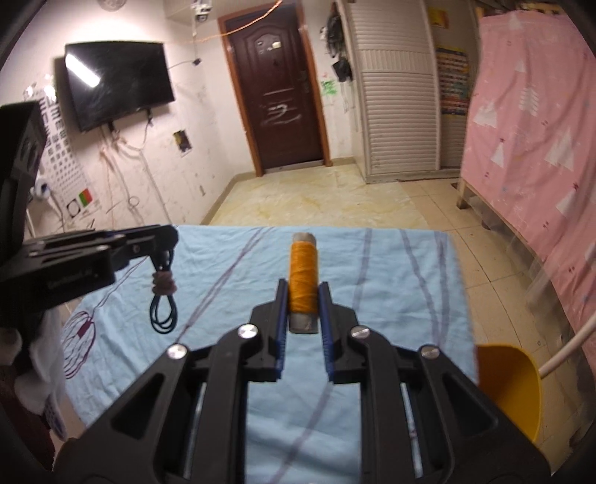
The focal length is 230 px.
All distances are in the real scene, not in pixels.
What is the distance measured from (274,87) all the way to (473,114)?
199.0 cm

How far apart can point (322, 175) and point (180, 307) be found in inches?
90.46

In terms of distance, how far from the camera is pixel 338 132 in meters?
2.361

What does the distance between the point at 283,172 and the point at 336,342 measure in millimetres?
2699

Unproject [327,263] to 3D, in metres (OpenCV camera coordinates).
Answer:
(0.030, 0.034, 0.269)

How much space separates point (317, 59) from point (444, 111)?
1.363 metres

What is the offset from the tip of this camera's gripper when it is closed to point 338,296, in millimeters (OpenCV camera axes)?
(37, 27, 99)

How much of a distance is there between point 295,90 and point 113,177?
202.9cm

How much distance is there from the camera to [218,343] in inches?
2.76

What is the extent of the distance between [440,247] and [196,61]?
6.739ft

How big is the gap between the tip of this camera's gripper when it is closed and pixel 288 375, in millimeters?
92

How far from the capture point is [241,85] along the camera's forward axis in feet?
6.842

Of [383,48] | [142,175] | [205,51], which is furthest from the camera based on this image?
[205,51]

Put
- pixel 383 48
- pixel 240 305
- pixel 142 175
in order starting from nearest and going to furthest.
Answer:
1. pixel 240 305
2. pixel 142 175
3. pixel 383 48

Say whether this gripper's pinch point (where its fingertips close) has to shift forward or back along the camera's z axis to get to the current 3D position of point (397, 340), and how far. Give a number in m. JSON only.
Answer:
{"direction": "forward", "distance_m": 0.045}

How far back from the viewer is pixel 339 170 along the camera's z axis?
7.992 feet

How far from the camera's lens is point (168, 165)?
4.754 feet

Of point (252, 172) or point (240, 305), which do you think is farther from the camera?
point (252, 172)

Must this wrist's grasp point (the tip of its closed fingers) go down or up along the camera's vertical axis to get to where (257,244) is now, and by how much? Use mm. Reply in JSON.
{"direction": "up", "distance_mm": 23}

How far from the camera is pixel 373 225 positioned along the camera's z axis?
5.079 feet

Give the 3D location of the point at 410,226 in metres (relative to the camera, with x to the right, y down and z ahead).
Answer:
(0.750, -0.059, 1.469)

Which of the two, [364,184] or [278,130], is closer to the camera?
[364,184]

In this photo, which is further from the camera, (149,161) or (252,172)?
(252,172)

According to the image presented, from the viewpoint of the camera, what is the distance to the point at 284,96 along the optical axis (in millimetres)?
2208

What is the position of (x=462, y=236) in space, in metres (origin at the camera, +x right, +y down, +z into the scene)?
(1.075, 0.015, 1.268)

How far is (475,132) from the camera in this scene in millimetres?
1094

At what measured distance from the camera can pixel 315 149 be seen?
100.05 inches
